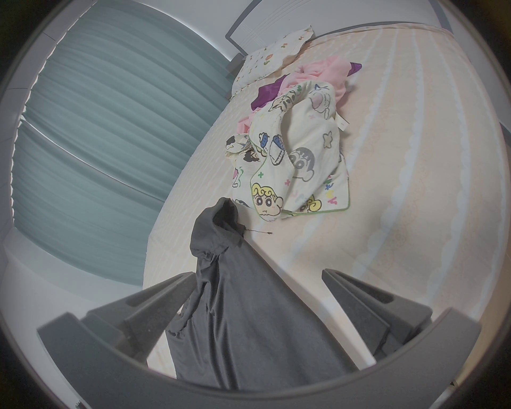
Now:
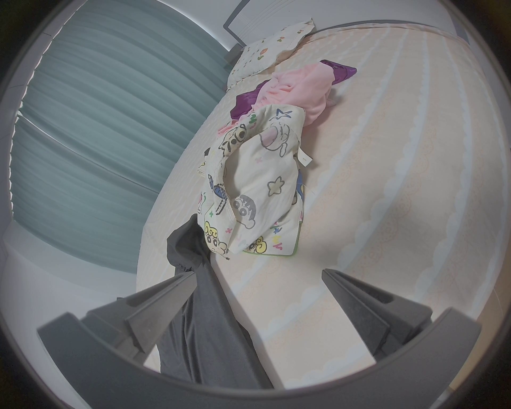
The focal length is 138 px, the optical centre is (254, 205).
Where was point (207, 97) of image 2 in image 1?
[212, 105]
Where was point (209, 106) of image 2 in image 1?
[213, 114]
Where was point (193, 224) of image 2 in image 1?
[225, 203]
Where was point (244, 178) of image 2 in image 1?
[298, 133]
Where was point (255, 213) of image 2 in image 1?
[314, 162]
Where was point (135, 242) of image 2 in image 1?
[139, 253]
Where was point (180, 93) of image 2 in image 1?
[185, 102]
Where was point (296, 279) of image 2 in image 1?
[358, 229]
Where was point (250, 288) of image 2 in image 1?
[304, 256]
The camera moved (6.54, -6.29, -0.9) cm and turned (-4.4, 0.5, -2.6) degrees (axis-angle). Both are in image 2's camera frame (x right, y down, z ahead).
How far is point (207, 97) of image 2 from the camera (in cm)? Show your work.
In image 1: (212, 105)
Lens distortion: too large to triangulate
Depth ≈ 115.8 cm
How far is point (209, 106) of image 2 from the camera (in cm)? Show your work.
In image 1: (213, 114)
Lens distortion: too large to triangulate
Depth ≈ 121.5 cm
